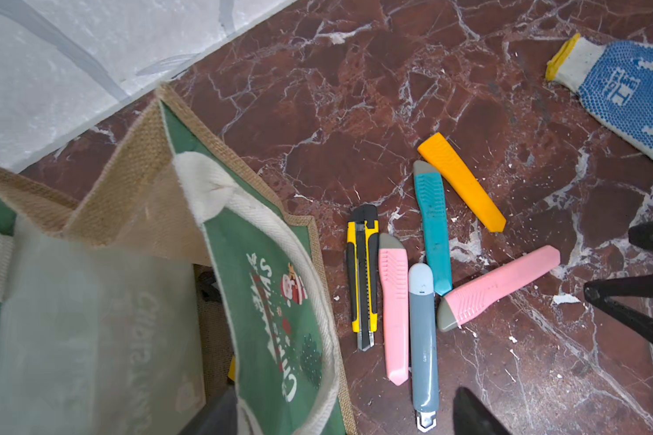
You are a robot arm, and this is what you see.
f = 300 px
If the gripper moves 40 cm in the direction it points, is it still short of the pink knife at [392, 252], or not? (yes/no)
No.
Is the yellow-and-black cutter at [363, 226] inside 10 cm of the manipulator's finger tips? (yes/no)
No.
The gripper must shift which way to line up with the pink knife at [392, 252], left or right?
Right.
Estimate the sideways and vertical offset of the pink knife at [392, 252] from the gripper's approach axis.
Right 5.3 cm and down 8.7 cm.
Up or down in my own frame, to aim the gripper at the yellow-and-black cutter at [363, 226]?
Down.
